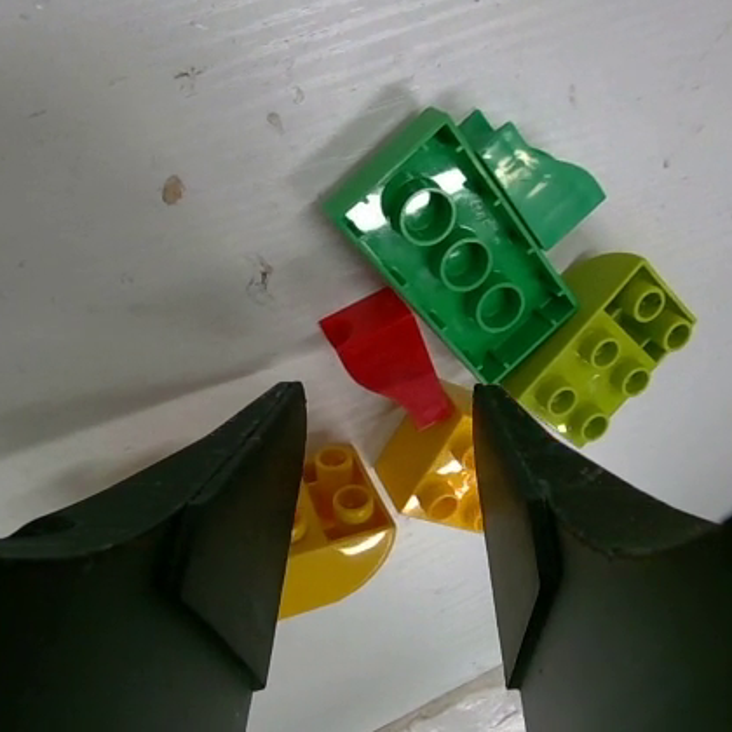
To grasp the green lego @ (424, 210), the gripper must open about 0.03 m.
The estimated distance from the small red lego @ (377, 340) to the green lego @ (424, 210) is 0.03 m.
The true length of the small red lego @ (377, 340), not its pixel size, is 0.03 m.
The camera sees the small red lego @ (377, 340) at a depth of 0.15 m.
